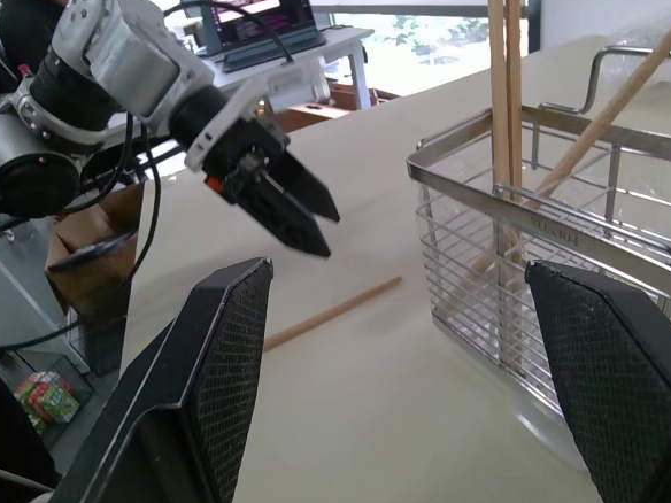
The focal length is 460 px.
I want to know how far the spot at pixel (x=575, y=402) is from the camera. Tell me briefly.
The spot at pixel (x=575, y=402) sits 8.1 cm from the camera.
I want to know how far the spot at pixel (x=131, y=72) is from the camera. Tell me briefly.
The spot at pixel (x=131, y=72) sits 28.7 cm from the camera.
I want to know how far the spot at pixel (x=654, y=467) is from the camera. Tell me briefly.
The spot at pixel (x=654, y=467) sits 6.1 cm from the camera.
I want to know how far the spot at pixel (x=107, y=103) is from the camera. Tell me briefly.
The spot at pixel (x=107, y=103) sits 33.6 cm from the camera.
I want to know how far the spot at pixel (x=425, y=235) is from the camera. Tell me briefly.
The spot at pixel (x=425, y=235) sits 27.1 cm from the camera.
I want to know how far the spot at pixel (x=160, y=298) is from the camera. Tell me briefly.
The spot at pixel (x=160, y=298) sits 43.5 cm from the camera.
